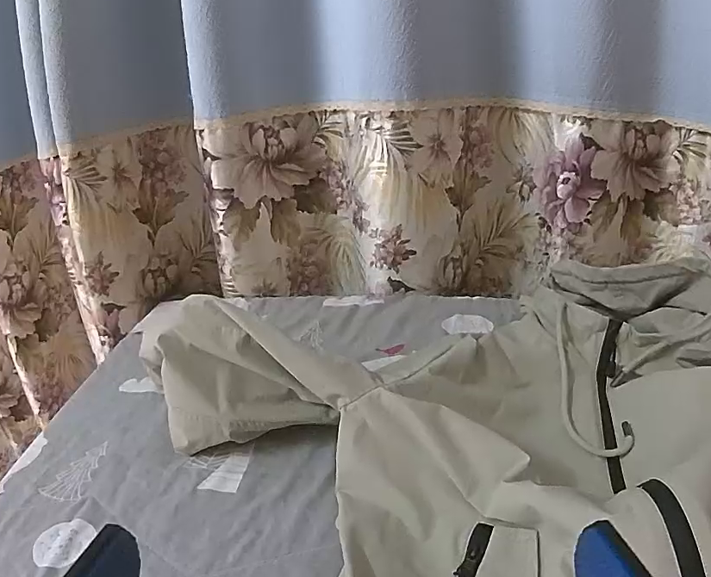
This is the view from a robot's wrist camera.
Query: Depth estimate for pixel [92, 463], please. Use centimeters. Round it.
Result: 42 centimeters.
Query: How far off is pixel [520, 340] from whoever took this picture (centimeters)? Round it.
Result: 49 centimeters.
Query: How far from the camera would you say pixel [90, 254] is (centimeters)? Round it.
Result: 65 centimeters.
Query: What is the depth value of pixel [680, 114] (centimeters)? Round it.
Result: 61 centimeters.
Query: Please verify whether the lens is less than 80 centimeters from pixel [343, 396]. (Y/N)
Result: Y.
